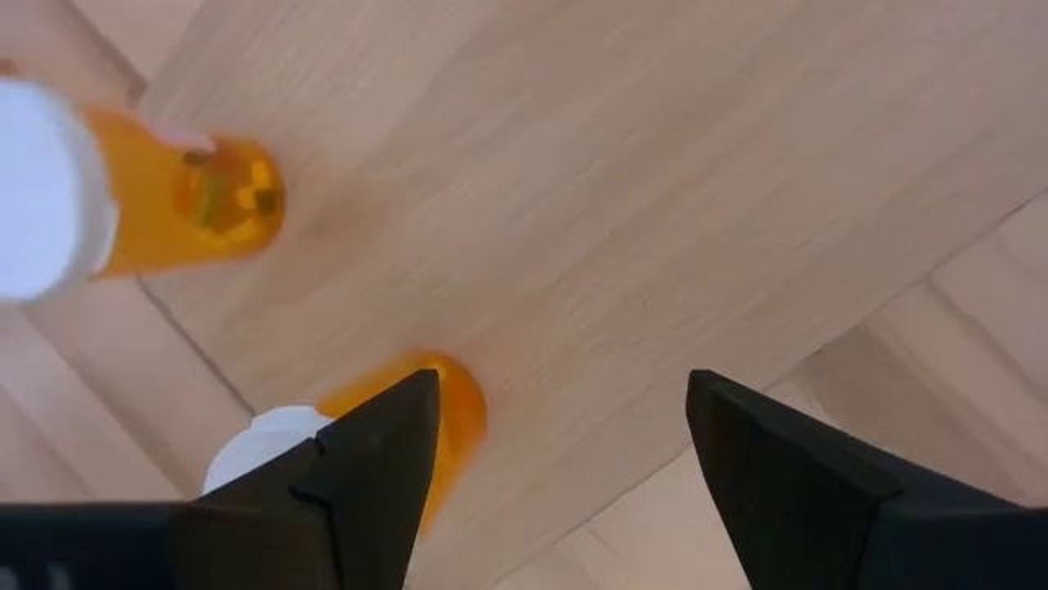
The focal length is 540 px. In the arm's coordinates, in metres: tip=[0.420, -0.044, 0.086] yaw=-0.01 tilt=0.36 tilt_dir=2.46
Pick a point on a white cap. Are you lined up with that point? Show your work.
White cap: at (59, 213)
Spot straight below the gripper: (602, 343)
Offset right in the image ≈ -0.097 m
Offset up in the image ≈ 0.036 m
Image right, in the arm's axes = (cos(yaw), sin(yaw)) = (cos(-0.01), sin(-0.01)) = (1.000, -0.010)
Image up, in the arm's axes = (-sin(yaw), cos(yaw)) = (0.010, 1.000)
Move = offset right × image right + offset up × image up = -0.097 × (1.000, -0.010) + 0.036 × (0.010, 1.000) = (-0.097, 0.037) m
New position = tip + move = (0.420, -0.044) + (-0.097, 0.037) = (0.323, -0.007) m
Distance to move = √((-0.097)² + 0.037²) = 0.104 m
Lined up (within 0.02 m)? 0.104 ≥ 0.02, so no
